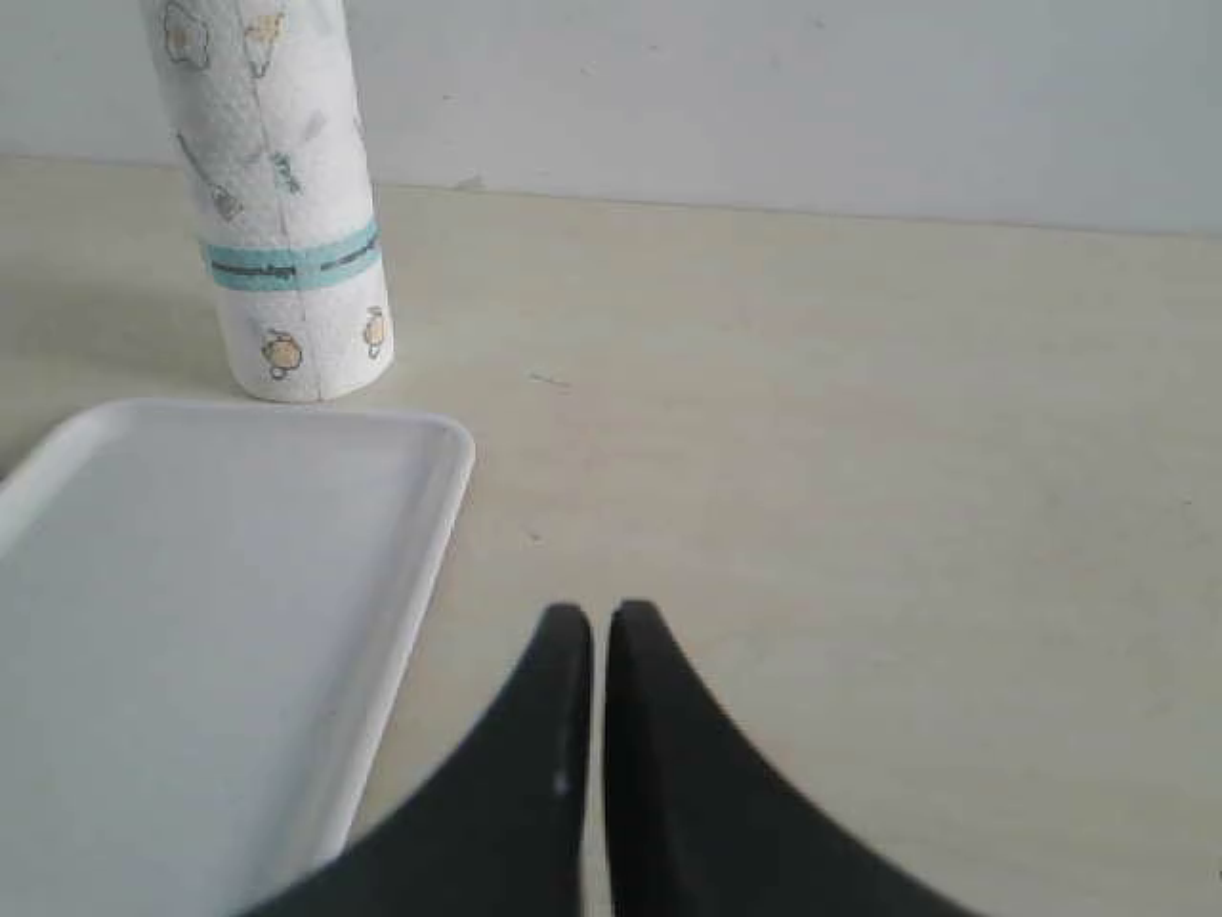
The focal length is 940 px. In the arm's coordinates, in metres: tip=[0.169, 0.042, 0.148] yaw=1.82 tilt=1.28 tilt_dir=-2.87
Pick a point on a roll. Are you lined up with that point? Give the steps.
Roll: pixel (275, 211)
Where the gripper would land if lowered straight down: below the image
Offset right in the image ≈ -0.146 m
Offset up in the image ≈ 0.310 m
Image right, in the arm's axes = (cos(yaw), sin(yaw)) = (cos(1.82), sin(1.82)) = (-0.247, 0.969)
Image up, in the arm's axes = (-sin(yaw), cos(yaw)) = (-0.969, -0.247)
Move = offset right × image right + offset up × image up = -0.146 × (-0.247, 0.969) + 0.310 × (-0.969, -0.247) = (-0.264, -0.218) m
New position = tip + move = (0.169, 0.042) + (-0.264, -0.218) = (-0.095, -0.176) m
Distance to move = √((-0.264)² + (-0.218)²) = 0.342 m
Lined up (within 0.02 m)? 0.342 ≥ 0.02, so no
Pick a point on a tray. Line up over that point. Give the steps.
Tray: pixel (411, 518)
Where the gripper would land if lowered straight down: below the image
Offset right in the image ≈ -0.086 m
Offset up in the image ≈ 0.215 m
Image right, in the arm's axes = (cos(yaw), sin(yaw)) = (cos(1.82), sin(1.82)) = (-0.247, 0.969)
Image up, in the arm's axes = (-sin(yaw), cos(yaw)) = (-0.969, -0.247)
Move = offset right × image right + offset up × image up = -0.086 × (-0.247, 0.969) + 0.215 × (-0.969, -0.247) = (-0.187, -0.136) m
New position = tip + move = (0.169, 0.042) + (-0.187, -0.136) = (-0.018, -0.094) m
Distance to move = √((-0.187)² + (-0.136)²) = 0.231 m
Lined up before moving (within 0.02 m)? 0.231 ≥ 0.02, so no
